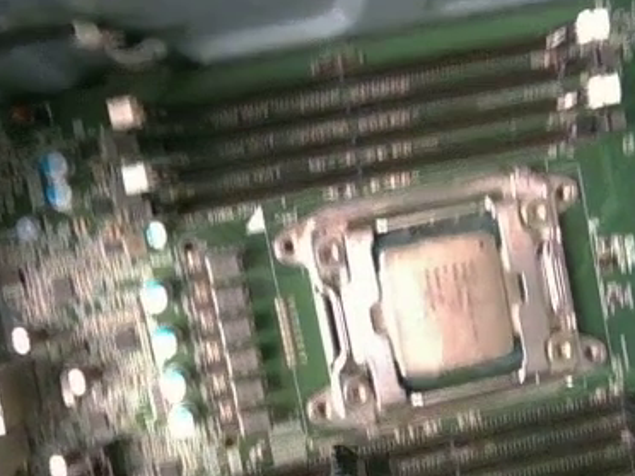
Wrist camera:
Input: depth of the cpu near 446,304
Output: 22.1 cm
Input: Report the depth value at the point at 53,255.
Output: 22.5 cm
Input: Tell me how far into the scene the point at 280,449 sits, measured from the camera.
Output: 22.8 cm
Input: Find the depth of the point at 256,94.
Output: 22.5 cm
